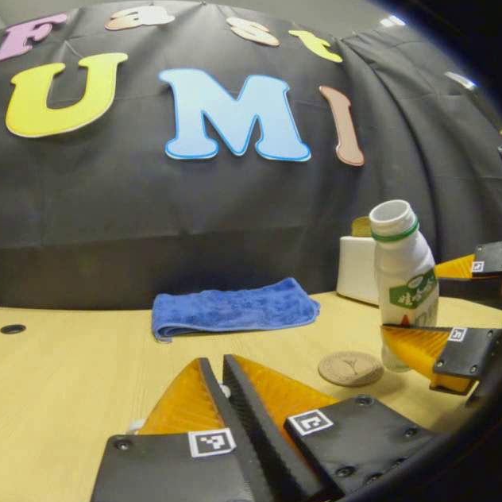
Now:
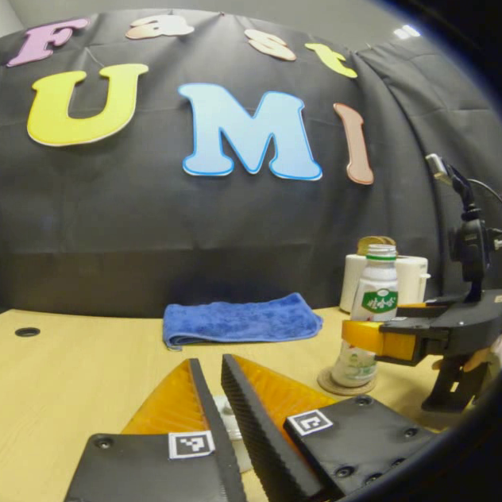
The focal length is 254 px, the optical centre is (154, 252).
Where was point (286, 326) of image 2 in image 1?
[281, 313]
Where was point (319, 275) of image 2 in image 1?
[313, 258]
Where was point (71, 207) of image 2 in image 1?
[53, 198]
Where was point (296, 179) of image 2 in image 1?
[284, 160]
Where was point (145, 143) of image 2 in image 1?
[126, 130]
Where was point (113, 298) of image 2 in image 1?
[100, 290]
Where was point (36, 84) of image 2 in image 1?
[15, 78]
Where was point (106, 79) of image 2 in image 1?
[84, 69]
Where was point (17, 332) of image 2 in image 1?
[2, 329]
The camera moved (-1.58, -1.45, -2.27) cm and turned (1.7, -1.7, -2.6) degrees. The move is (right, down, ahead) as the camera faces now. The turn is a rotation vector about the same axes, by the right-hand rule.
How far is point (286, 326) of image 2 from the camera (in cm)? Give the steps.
Match in image 1: (281, 313)
Lens distortion: too large to triangulate
Depth ~ 45.8 cm
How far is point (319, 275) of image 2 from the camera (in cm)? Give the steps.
Match in image 1: (313, 258)
Lens distortion: too large to triangulate
Depth ~ 59.5 cm
